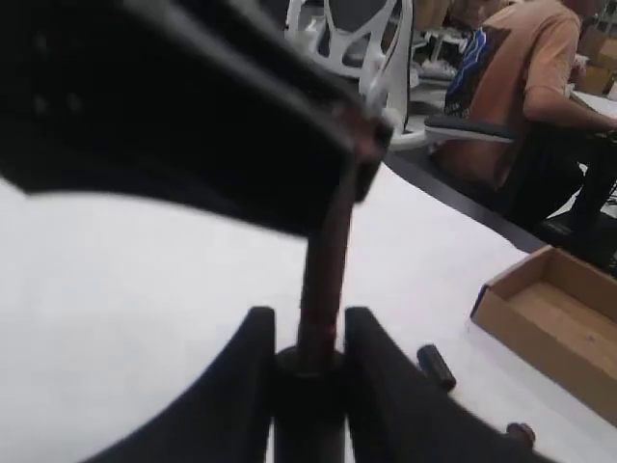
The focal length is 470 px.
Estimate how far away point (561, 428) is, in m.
0.354
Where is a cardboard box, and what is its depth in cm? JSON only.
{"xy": [549, 308], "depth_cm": 48.9}
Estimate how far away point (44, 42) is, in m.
0.088
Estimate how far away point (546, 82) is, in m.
1.284
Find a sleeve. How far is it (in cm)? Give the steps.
Location: (553, 52)
Edge pixels: (532, 51), (572, 60)
Span in the image = sqrt((572 - 532)**2 + (60 - 51)**2) = 41 px
Physical span ~ 10.8 cm
Distance from the camera = focal length * physical span / span in the image = 470 * 10.8 / 41 = 123.8 cm
